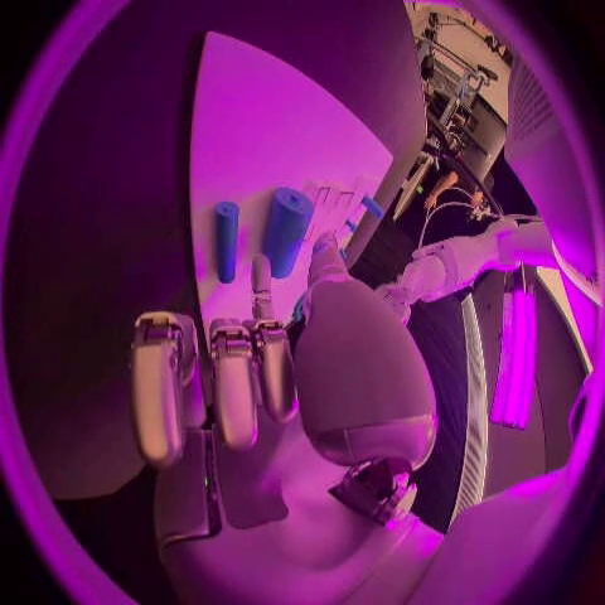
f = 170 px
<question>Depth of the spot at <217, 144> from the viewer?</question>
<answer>72 mm</answer>
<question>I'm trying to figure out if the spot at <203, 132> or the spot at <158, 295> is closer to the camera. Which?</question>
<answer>The spot at <203, 132></answer>
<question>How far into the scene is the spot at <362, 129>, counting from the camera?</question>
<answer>154 mm</answer>
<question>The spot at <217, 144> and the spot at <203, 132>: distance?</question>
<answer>11 mm</answer>
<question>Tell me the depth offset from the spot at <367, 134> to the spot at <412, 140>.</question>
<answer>148 mm</answer>
